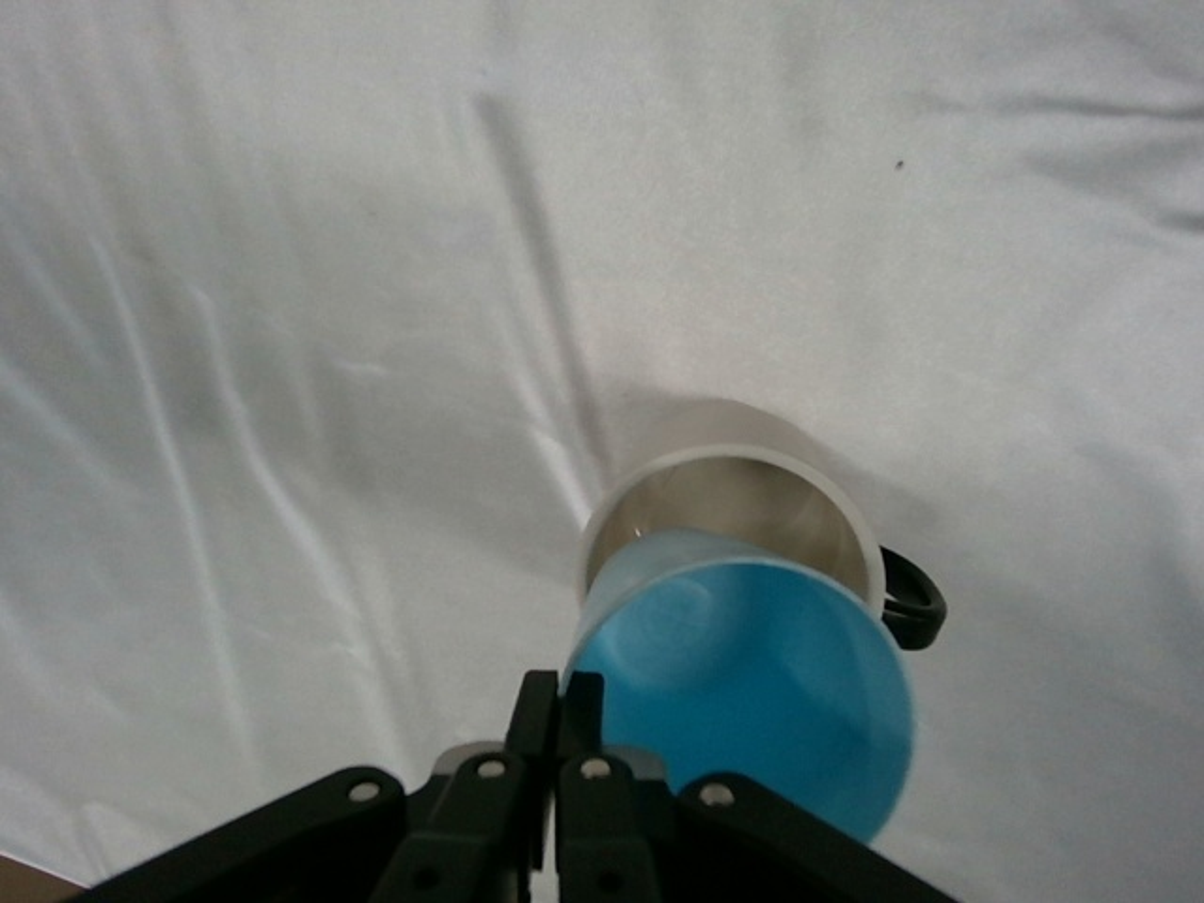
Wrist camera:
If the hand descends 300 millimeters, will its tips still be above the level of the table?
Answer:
no
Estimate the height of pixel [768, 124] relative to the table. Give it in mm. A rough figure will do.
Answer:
0 millimeters
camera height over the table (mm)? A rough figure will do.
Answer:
296 millimeters
